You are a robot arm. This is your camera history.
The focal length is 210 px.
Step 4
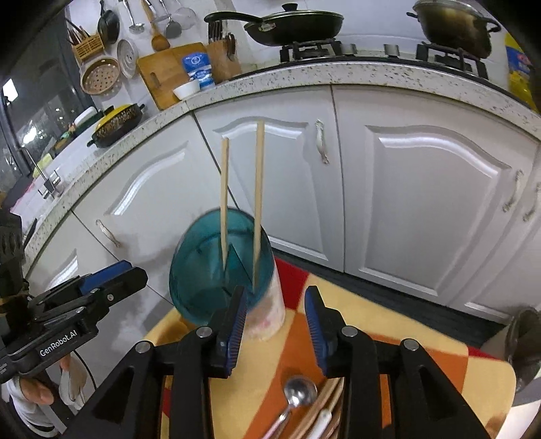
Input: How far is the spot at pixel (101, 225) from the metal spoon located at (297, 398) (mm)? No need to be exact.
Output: 580
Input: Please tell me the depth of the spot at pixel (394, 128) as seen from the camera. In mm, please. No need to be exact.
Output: 299
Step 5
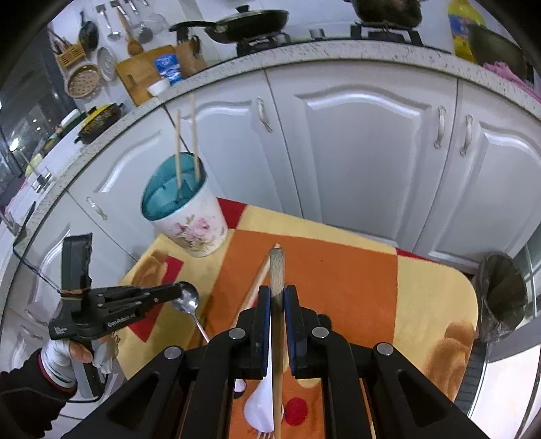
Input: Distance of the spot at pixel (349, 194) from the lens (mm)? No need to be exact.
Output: 603
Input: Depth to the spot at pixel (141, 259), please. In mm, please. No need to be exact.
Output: 392
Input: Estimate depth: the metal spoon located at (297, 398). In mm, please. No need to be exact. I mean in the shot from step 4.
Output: 183
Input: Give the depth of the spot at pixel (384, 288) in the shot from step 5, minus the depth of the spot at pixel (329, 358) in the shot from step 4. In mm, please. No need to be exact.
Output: 163
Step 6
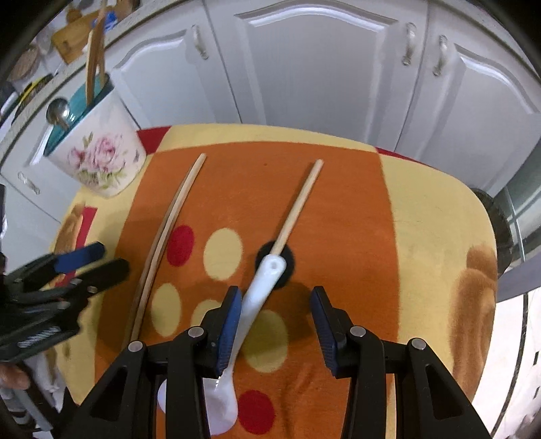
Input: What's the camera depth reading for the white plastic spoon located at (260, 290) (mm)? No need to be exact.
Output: 127
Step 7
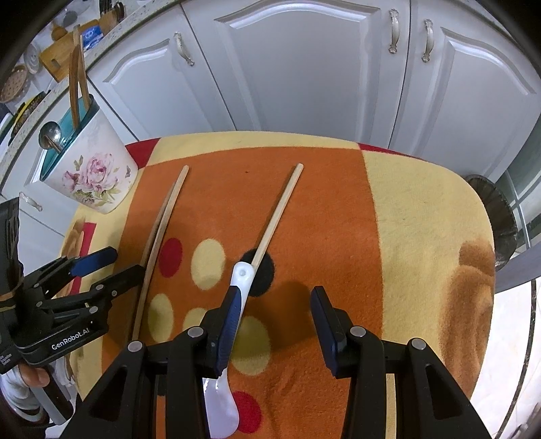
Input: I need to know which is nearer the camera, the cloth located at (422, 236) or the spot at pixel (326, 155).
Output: cloth located at (422, 236)
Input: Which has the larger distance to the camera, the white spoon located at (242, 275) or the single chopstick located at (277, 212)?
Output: single chopstick
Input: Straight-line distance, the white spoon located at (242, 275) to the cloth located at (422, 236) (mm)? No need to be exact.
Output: 137
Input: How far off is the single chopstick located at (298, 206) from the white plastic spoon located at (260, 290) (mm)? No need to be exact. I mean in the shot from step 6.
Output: 69
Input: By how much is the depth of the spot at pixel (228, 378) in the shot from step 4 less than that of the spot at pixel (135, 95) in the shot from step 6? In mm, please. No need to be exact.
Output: 230
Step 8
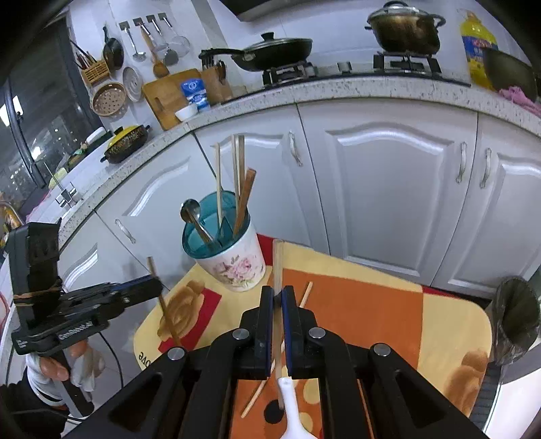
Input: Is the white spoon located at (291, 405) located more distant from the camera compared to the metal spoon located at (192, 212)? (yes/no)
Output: no
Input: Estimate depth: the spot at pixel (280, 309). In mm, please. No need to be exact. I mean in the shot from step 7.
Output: 134
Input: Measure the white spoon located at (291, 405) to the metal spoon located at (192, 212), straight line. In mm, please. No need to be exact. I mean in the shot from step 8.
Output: 319
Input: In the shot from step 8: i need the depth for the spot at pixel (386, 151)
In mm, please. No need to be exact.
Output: 412
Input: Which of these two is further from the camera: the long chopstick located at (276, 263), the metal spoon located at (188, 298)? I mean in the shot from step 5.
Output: metal spoon
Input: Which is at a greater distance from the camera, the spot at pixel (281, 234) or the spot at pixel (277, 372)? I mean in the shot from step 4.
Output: spot at pixel (281, 234)
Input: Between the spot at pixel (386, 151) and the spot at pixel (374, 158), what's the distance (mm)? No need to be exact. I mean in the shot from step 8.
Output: 38
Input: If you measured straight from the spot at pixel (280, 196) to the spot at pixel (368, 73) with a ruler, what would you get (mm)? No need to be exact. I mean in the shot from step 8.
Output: 507
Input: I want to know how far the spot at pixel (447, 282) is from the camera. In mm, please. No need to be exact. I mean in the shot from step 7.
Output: 112
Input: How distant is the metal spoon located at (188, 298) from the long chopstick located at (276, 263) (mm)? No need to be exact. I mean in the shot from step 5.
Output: 186
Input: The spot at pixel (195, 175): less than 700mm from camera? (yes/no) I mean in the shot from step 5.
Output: yes
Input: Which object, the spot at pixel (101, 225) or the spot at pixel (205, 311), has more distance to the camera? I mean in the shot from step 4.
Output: spot at pixel (101, 225)
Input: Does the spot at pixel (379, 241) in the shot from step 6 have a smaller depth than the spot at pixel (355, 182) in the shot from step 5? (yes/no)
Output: yes
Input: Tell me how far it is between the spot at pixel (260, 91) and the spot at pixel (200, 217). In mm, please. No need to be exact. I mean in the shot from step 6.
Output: 441
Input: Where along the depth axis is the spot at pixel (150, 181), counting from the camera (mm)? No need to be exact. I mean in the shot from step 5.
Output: 300
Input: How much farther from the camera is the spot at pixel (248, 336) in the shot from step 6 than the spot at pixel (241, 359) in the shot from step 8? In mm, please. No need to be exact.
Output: 55
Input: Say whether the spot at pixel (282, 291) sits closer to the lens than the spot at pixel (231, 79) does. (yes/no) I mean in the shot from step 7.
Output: yes
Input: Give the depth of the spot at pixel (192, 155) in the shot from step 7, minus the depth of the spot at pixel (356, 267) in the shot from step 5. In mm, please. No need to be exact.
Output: -45
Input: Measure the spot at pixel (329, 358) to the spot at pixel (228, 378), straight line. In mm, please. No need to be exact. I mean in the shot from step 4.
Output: 231
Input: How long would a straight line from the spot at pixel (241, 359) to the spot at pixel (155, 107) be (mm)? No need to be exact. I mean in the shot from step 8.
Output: 1056
